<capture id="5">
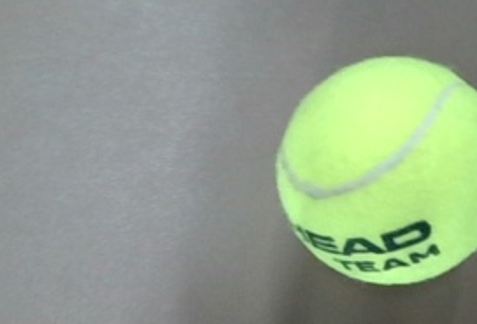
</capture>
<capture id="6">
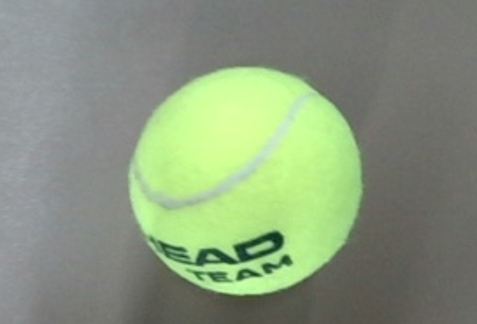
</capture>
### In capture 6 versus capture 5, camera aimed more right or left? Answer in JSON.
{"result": "right"}

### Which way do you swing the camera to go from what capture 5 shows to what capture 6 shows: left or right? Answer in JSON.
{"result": "right"}

